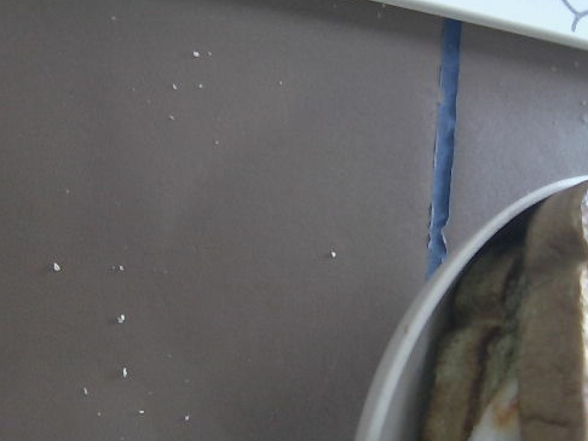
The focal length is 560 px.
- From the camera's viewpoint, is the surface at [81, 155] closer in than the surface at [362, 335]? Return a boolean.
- True
